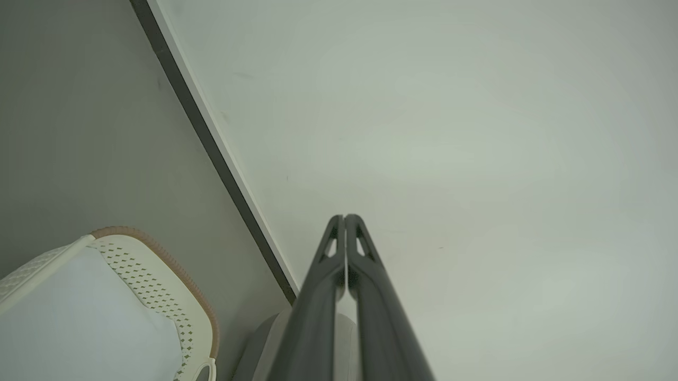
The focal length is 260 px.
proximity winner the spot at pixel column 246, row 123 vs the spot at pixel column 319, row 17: the spot at pixel column 319, row 17
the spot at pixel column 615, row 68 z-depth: 49.8 cm
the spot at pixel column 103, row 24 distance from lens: 47.3 cm
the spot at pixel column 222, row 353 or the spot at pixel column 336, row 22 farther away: the spot at pixel column 222, row 353
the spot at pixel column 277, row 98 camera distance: 61.6 cm
